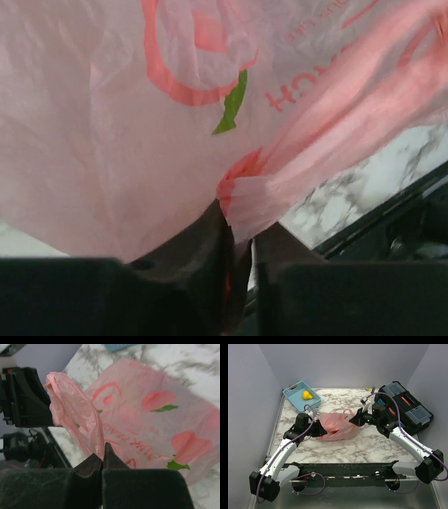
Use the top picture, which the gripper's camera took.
the bag at 148,93 left-right offset from the gripper axis (mm; positive means right)	-81
remaining end effector advance to the bag at 148,93 (mm)	140
